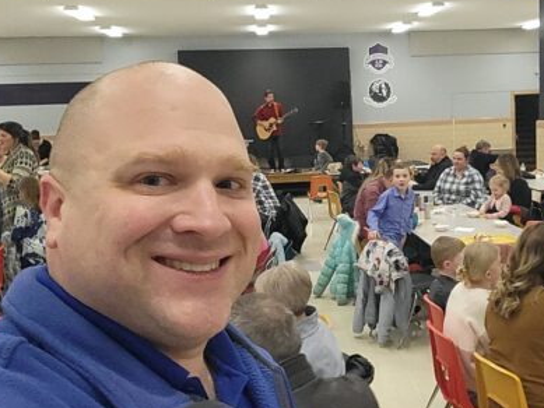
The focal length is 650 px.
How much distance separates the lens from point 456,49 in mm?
14270

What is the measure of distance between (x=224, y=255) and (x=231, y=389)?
210 millimetres

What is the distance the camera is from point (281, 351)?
1961 mm

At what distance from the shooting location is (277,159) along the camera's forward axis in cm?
1335

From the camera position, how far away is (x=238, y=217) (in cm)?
79

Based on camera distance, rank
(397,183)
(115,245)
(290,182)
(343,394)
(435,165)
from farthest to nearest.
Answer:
(290,182), (435,165), (397,183), (343,394), (115,245)

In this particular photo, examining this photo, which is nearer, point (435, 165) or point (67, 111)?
point (67, 111)

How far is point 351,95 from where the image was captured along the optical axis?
14310 millimetres

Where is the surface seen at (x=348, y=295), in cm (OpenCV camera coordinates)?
(75, 89, 624)

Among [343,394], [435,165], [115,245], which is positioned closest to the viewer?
[115,245]

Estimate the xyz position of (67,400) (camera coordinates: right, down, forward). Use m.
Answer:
(-0.19, 0.18, 0.64)

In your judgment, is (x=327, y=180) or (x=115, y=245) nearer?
(x=115, y=245)

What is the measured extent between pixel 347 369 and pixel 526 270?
2.84 feet

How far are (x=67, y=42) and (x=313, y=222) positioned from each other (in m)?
7.24

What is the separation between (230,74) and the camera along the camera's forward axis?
14097 mm

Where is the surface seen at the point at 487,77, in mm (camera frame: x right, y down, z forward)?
(4953, -2913, 14391)

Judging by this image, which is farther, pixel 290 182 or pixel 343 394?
pixel 290 182

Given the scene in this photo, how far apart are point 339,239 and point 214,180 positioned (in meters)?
5.44

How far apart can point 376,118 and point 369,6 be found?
4479mm

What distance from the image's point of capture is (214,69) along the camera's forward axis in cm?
1402

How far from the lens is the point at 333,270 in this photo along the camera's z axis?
20.8ft

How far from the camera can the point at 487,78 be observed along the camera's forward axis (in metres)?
14.4

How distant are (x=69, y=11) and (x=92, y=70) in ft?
13.0
